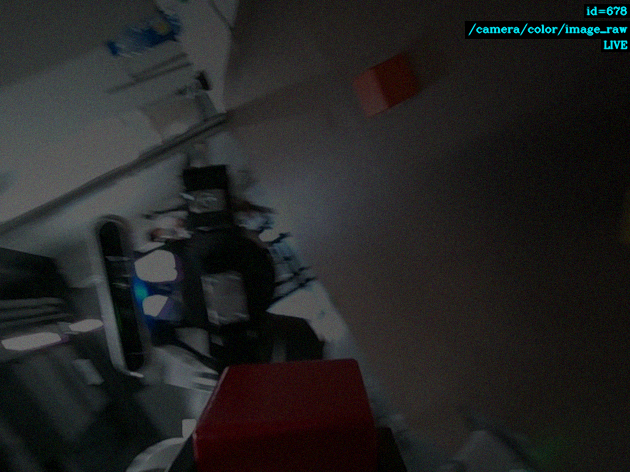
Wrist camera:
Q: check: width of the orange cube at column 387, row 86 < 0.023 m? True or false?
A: False
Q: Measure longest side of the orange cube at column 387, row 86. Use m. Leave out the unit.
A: 0.075
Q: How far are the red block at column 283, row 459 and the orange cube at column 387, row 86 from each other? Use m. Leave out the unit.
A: 0.492
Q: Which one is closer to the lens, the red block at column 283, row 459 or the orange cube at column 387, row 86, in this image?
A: red block
